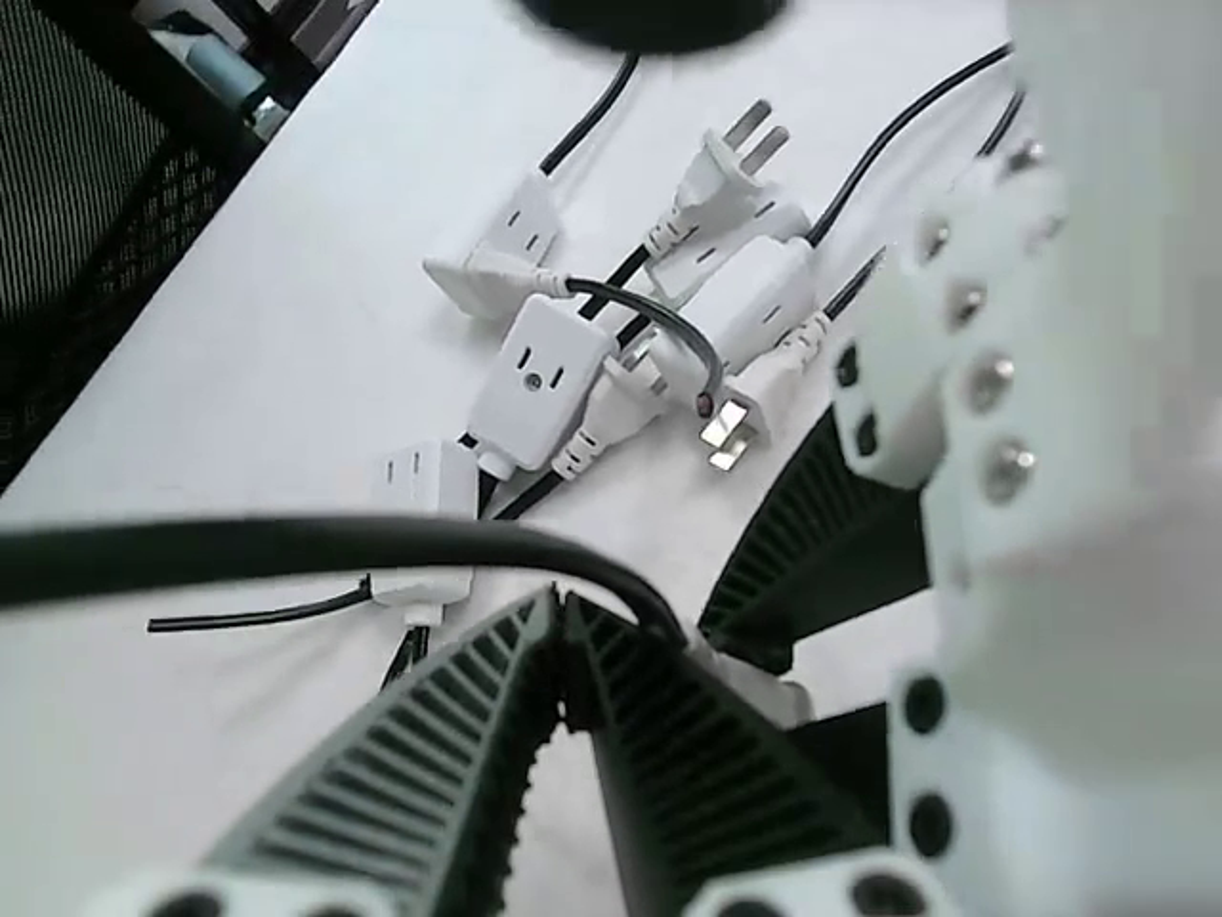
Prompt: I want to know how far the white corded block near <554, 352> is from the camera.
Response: About 9.5 inches

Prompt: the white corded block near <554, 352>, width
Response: About 1.1 inches

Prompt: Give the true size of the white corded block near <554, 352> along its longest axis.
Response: About 2.0 inches

